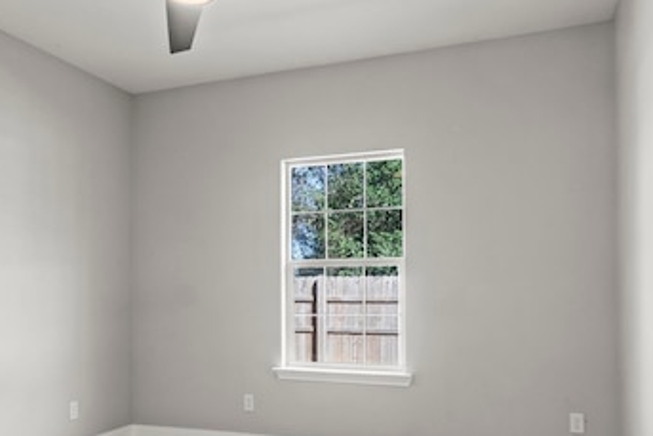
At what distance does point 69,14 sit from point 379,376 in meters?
3.01

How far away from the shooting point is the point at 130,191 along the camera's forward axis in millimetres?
5085

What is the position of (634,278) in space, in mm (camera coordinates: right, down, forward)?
(1544, 317, 3186)

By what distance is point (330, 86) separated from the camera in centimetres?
462

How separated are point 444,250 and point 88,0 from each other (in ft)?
8.73

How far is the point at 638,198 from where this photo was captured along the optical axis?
3.07m

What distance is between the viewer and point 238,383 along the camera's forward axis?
15.1 feet

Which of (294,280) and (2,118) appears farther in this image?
(294,280)

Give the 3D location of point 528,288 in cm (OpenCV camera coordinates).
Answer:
(129, 46, 402)

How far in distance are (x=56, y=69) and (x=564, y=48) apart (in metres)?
3.41

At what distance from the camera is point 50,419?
4.04 meters

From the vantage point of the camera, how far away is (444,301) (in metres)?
4.18

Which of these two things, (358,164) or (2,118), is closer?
(2,118)

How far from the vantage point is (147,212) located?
5039 millimetres

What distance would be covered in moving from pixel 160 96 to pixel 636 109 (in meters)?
3.52

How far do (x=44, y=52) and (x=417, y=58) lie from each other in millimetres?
2564

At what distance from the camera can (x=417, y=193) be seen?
4.34 meters

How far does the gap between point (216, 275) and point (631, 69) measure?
3.04m

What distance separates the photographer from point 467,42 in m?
4.32

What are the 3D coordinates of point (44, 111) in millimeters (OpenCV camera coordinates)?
(-1939, -722, 4256)
